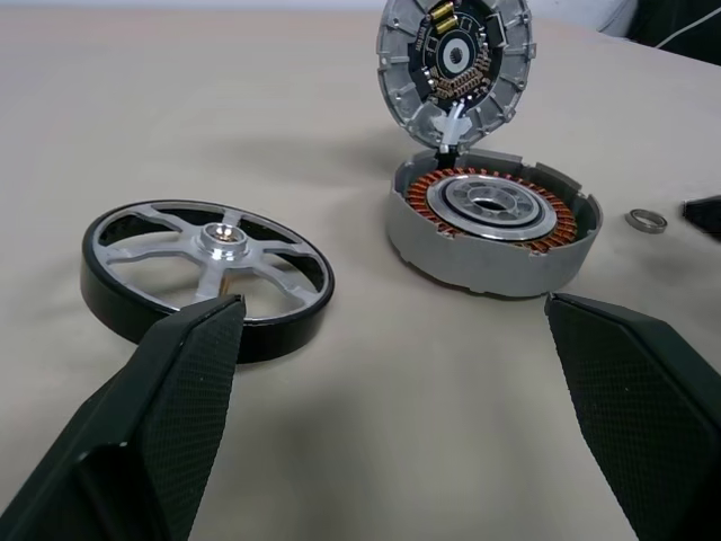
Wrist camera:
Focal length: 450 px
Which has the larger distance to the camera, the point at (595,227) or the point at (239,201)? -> point at (239,201)
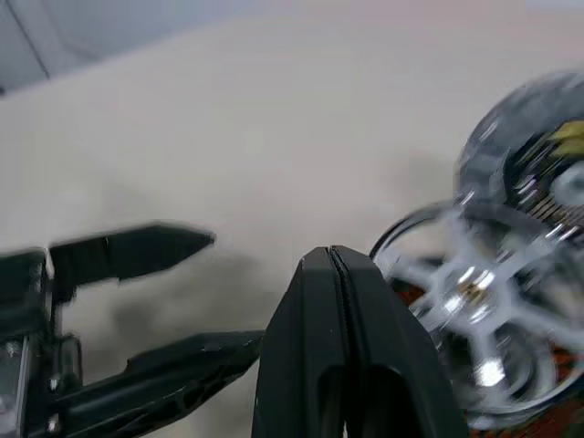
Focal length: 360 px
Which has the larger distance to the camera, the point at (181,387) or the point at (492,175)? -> point at (492,175)
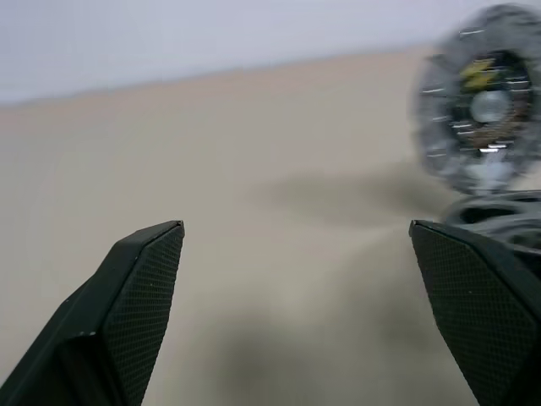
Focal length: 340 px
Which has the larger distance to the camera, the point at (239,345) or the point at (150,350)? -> point at (239,345)
